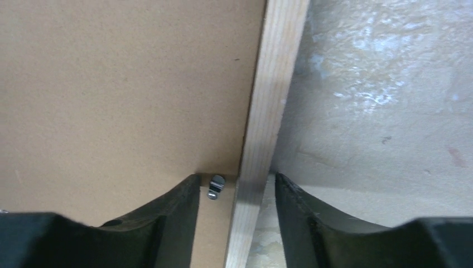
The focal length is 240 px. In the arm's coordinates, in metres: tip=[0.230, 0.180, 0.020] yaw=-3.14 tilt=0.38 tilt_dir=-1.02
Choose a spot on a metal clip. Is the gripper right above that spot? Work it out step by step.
Metal clip: pixel (216, 185)
Spot straight below the gripper: (237, 180)
Offset right in the picture ≈ -0.014 m
Offset up in the picture ≈ -0.007 m
Picture right, in the arm's axes = (cos(yaw), sin(yaw)) = (cos(-3.14), sin(-3.14)) = (-1.000, -0.002)
Picture up, in the arm's axes = (-sin(yaw), cos(yaw)) = (0.002, -1.000)
Move = offset right × picture right + offset up × picture up = -0.014 × (-1.000, -0.002) + (-0.007) × (0.002, -1.000) = (0.014, 0.007) m
New position = tip + move = (0.230, 0.180) + (0.014, 0.007) = (0.244, 0.187) m
Distance to move = √(0.014² + 0.007²) = 0.016 m
Lined up (within 0.02 m)? 0.016 < 0.02, so yes
